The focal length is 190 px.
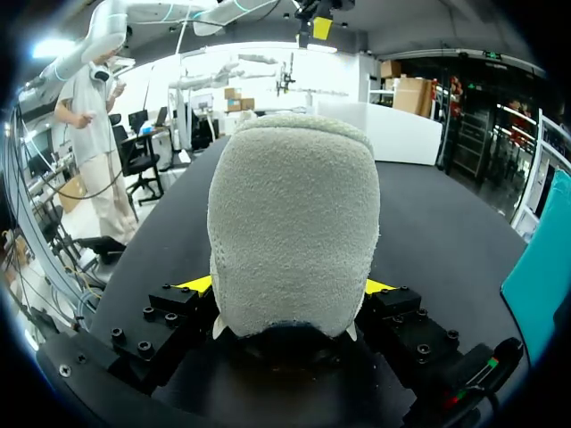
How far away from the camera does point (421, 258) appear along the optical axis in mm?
153

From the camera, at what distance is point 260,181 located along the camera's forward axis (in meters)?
0.06

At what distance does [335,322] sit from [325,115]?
2.191 ft

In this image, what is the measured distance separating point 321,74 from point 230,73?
337.3cm

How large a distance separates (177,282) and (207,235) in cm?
6.3

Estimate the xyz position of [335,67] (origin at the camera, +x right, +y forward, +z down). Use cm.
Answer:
(122.7, 354.1, -349.1)

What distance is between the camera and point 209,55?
51.19 inches

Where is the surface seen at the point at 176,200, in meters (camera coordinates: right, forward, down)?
(-0.162, 0.247, -0.014)

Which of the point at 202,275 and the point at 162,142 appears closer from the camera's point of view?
the point at 202,275

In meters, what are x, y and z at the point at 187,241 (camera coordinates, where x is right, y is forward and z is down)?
(-0.101, 0.174, 0.032)

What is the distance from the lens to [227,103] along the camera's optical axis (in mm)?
3532

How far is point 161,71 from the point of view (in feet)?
9.41

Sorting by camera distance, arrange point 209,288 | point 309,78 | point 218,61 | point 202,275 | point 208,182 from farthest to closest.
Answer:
point 309,78 > point 218,61 > point 208,182 > point 202,275 > point 209,288

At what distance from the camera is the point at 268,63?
1269 millimetres

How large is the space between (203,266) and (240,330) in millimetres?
100

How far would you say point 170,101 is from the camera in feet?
4.99

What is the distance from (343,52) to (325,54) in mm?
547

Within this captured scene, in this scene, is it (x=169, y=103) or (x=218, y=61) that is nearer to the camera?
(x=218, y=61)

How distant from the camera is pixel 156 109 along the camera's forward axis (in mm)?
3349

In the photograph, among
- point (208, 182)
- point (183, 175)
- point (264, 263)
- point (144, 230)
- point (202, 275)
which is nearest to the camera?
point (264, 263)

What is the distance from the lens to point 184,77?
1294 mm

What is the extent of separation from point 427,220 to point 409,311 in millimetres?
208
